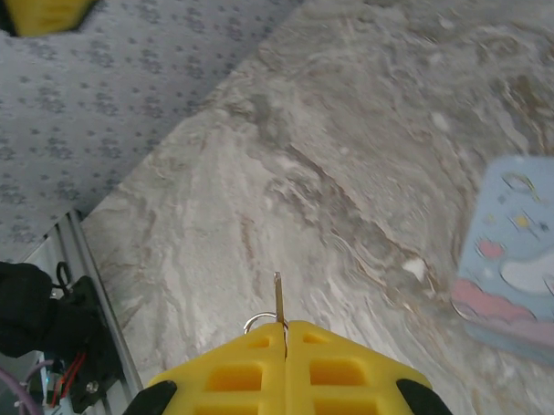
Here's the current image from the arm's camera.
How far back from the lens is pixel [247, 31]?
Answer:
Roughly 0.737 m.
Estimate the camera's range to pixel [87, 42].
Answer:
Approximately 0.590 m.
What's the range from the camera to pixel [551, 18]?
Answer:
0.397 m or so.
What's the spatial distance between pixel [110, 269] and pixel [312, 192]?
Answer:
Just about 0.334 m.
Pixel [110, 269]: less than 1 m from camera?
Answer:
Yes
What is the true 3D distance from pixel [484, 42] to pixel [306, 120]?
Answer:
My estimate is 0.240 m.
